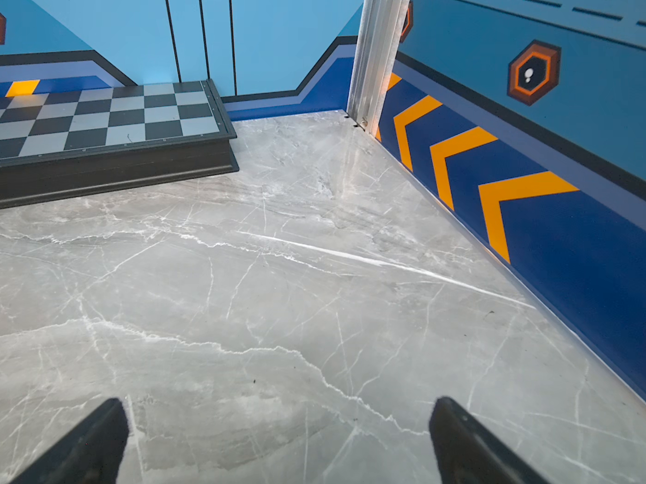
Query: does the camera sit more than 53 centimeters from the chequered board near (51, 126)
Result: no
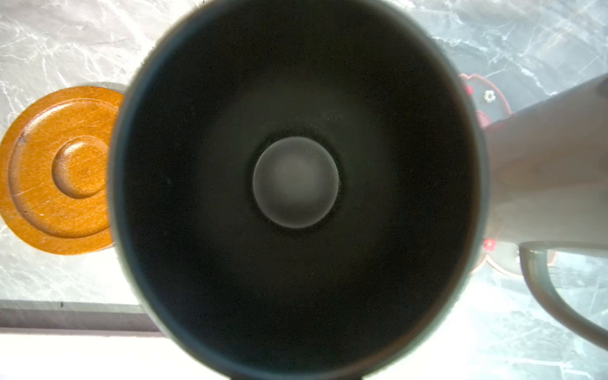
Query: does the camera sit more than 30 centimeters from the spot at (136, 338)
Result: no
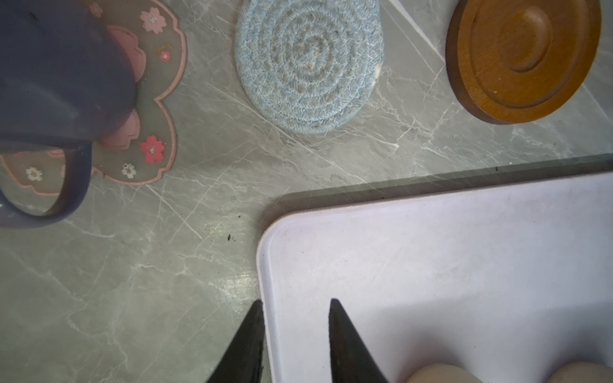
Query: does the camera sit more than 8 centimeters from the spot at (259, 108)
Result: yes
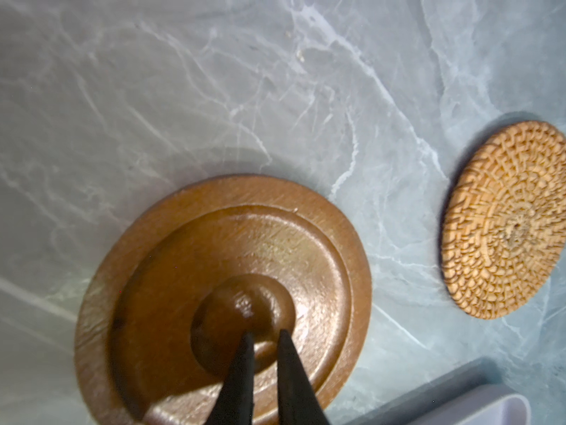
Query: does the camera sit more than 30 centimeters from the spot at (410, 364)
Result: no
